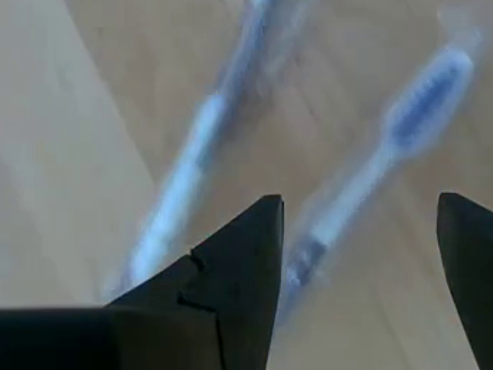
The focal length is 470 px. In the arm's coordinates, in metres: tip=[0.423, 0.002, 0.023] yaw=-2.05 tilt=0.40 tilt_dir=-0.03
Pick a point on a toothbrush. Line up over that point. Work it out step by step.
Toothbrush: pixel (423, 108)
Spot straight below the gripper: (365, 195)
Error right in the picture ~ 0.016 m
Error up in the picture ~ 0.025 m
Picture right, in the arm's axes = (cos(yaw), sin(yaw)) = (cos(-2.05), sin(-2.05)) = (-0.461, -0.887)
Picture up, in the arm's axes = (-sin(yaw), cos(yaw)) = (0.887, -0.461)
Move = error right * picture right + error up * picture up = 0.016 * (-0.461, -0.887) + 0.025 * (0.887, -0.461) = (0.015, -0.026) m
New position = tip + move = (0.423, 0.002) + (0.015, -0.026) = (0.438, -0.024) m
Distance to move = sqrt(0.015**2 + (-0.026)**2) = 0.030 m
Lined up before the move (within 0.02 m)? 0.030 >= 0.02, so no
